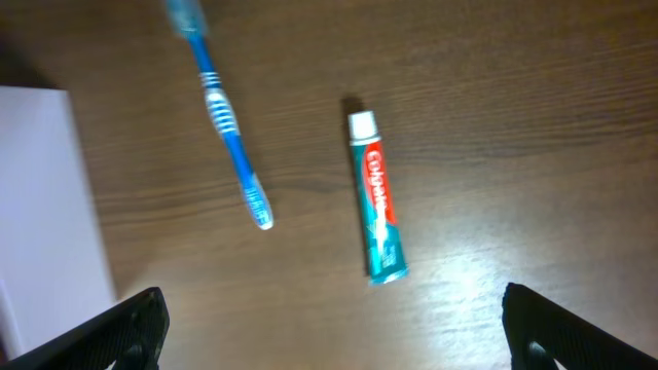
(1) How far are the pincers' tips from the toothbrush in centimetres? Use a full sentence.
Solution: From the end effector fingertips to the toothbrush it is 18.2 cm.
(2) how far to the toothpaste tube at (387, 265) from the fingertips
[centimetres] Use a full sentence.
Solution: The distance from the fingertips to the toothpaste tube is 19.2 cm.
